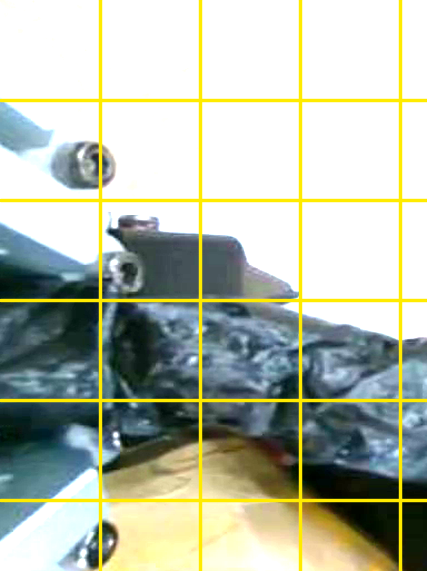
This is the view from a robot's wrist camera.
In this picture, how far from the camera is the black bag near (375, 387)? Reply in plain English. It's about 97 mm away.
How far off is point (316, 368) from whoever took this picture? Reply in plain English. Roughly 97 mm.
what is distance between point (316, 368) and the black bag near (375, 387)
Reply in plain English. They're about 9 mm apart.
